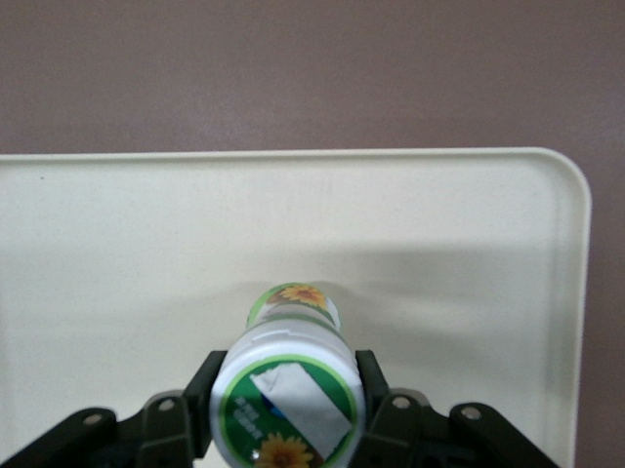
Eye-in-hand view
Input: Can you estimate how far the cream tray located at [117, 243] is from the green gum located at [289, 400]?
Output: 17.4 centimetres
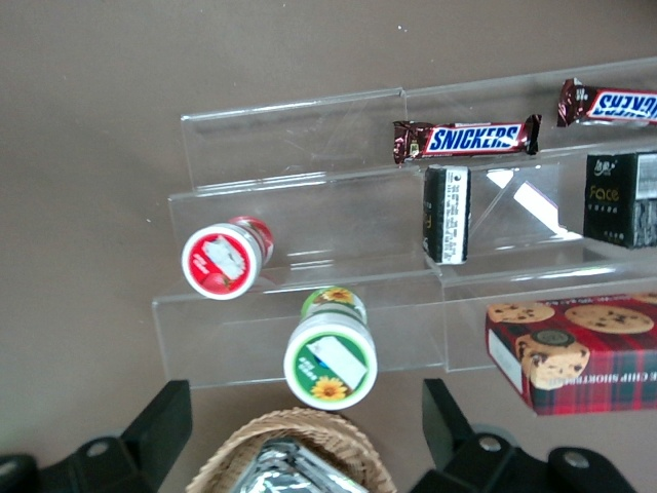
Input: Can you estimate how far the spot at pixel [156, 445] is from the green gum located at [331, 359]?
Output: 12.5 centimetres
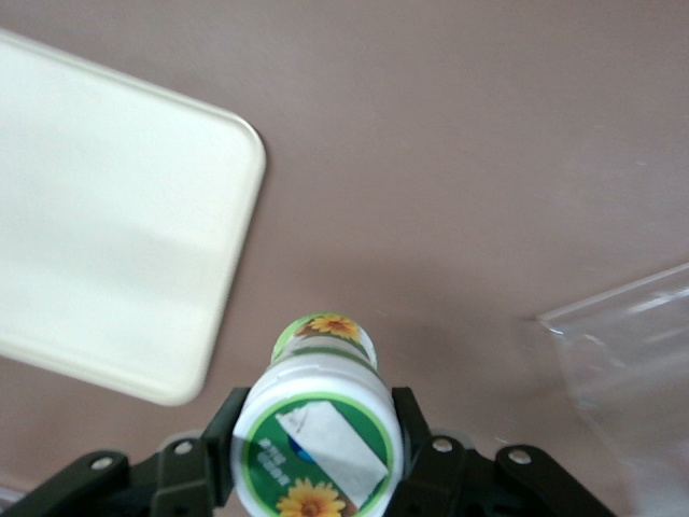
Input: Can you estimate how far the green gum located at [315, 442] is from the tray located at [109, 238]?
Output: 32.1 centimetres
